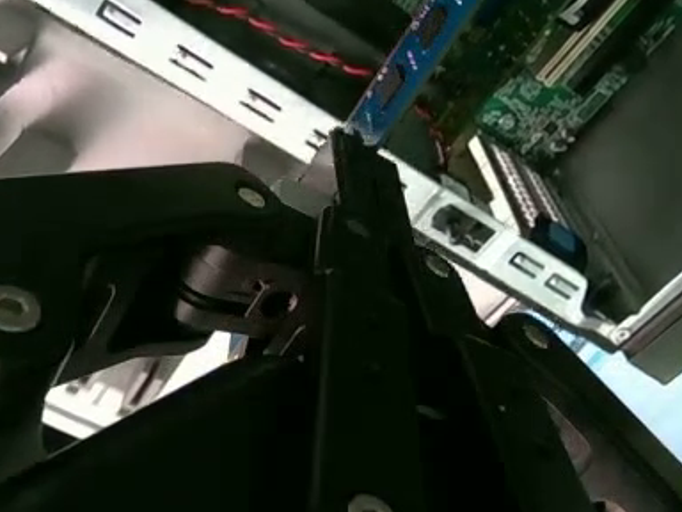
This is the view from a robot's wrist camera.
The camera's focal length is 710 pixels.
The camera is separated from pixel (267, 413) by 7.9 centimeters.
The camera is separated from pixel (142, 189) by 9.8 centimeters.
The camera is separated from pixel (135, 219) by 9.3 centimeters.
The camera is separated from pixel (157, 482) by 6.5 centimeters.
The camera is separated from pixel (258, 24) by 19.0 centimeters.
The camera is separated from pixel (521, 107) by 36.3 centimeters.
